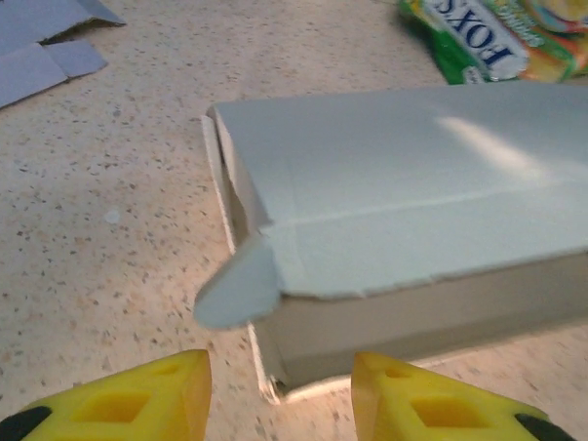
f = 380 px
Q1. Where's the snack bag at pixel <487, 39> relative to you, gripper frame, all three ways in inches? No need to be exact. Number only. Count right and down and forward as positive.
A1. +6, -3, +10

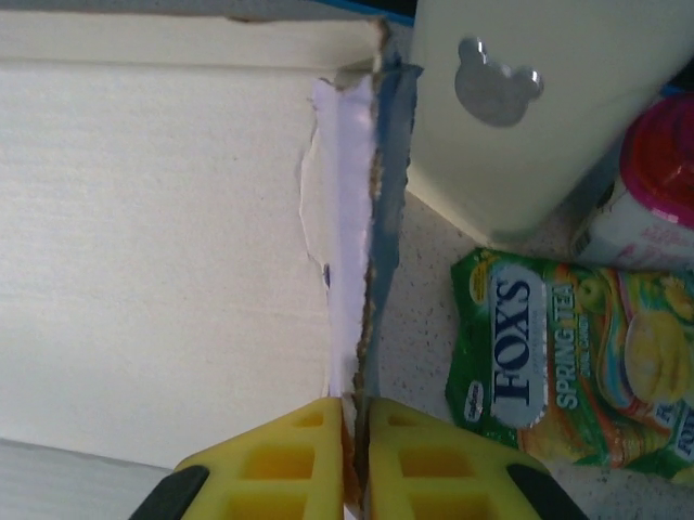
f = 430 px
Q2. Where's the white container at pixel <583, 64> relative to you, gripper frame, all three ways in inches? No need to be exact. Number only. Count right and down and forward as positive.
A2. +4, -3, +5

